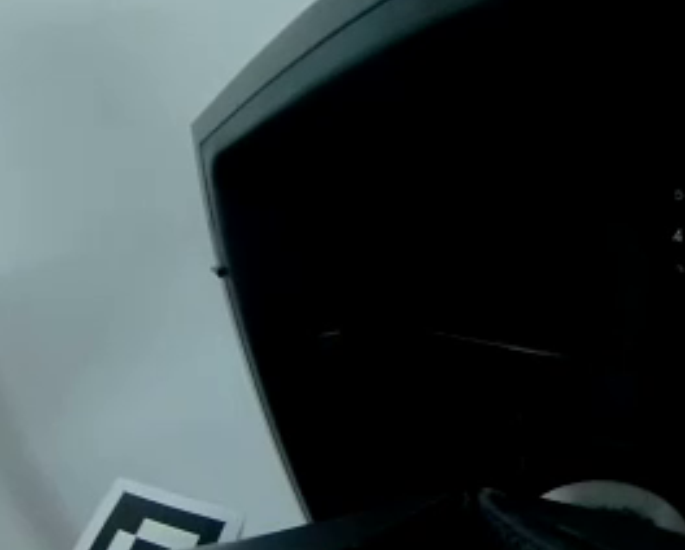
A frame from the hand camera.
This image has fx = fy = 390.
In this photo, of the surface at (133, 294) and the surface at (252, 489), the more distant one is the surface at (252, 489).
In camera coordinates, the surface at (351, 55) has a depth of 13.7 cm.
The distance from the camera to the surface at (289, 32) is 16.9 cm.
